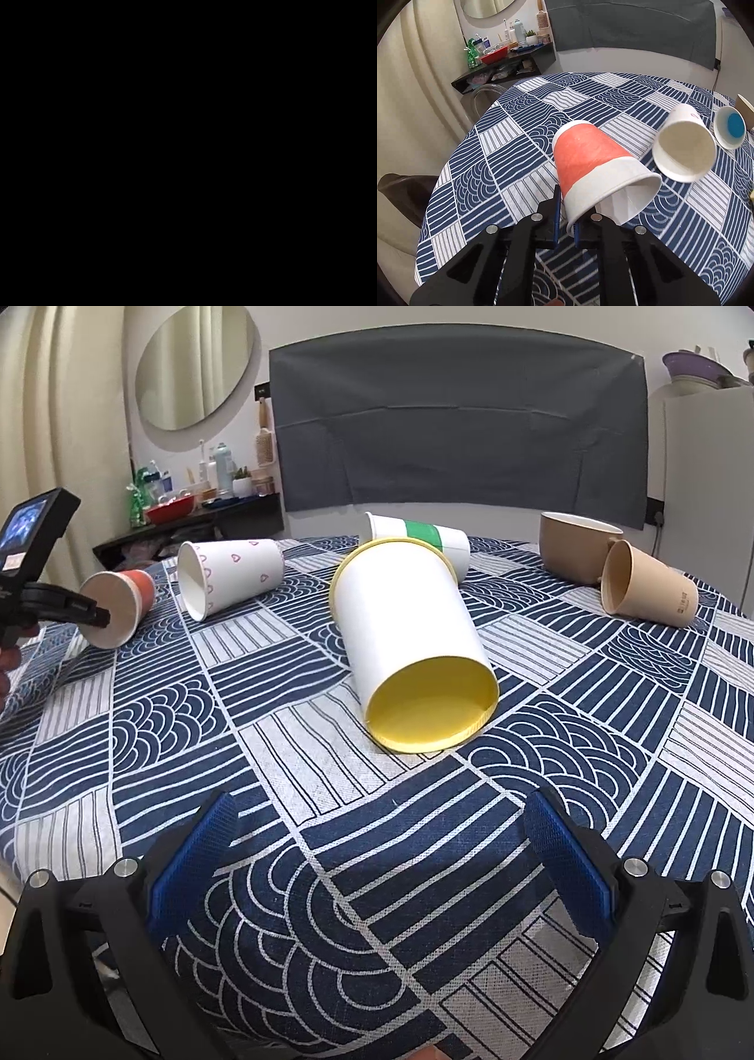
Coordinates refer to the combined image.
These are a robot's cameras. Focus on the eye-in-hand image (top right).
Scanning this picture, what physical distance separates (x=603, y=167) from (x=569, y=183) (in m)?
0.02

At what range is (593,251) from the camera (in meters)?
0.10

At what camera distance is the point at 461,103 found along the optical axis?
0.77 meters

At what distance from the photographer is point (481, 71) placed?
25.02 inches

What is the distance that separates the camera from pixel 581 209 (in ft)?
0.23

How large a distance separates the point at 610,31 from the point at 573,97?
0.71 metres

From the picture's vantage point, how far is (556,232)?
70 millimetres

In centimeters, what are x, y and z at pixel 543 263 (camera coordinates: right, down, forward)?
(-1.9, 9.8, 10.1)

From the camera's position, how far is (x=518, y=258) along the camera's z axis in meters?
0.05

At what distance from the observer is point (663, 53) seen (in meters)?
0.58

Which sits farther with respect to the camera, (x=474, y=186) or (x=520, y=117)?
(x=520, y=117)

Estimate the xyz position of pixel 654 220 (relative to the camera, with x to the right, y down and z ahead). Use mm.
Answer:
(86, 64, 110)

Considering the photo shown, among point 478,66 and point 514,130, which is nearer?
point 514,130

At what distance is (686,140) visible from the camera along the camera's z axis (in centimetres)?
10.8

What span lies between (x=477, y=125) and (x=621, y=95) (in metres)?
0.31

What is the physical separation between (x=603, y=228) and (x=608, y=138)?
7.4cm

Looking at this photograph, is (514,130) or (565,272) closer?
(565,272)
